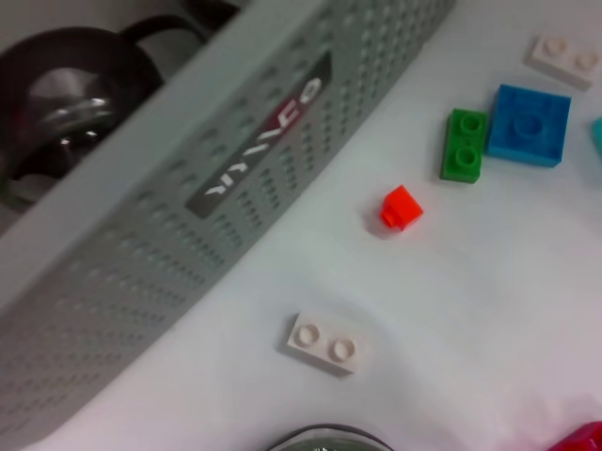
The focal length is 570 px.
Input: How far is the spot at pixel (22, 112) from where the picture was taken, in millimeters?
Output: 210mm
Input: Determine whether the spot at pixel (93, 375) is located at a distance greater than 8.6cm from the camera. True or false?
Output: true
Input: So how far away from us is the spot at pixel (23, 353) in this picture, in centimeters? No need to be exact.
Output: 14cm
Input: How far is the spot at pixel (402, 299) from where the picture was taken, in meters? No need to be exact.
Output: 0.25m
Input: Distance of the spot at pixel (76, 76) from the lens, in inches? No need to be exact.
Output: 8in
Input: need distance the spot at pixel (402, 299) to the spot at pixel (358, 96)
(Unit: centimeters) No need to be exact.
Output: 9cm
